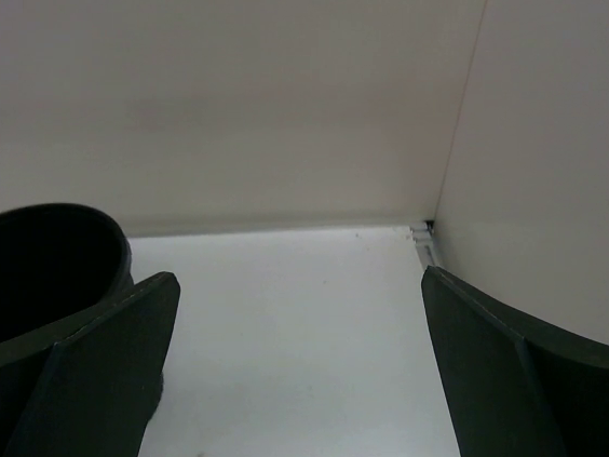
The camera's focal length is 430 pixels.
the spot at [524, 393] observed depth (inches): 3.1
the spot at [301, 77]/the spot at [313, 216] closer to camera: spot at [301, 77]
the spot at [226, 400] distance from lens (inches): 24.3
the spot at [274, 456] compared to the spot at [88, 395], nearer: spot at [88, 395]
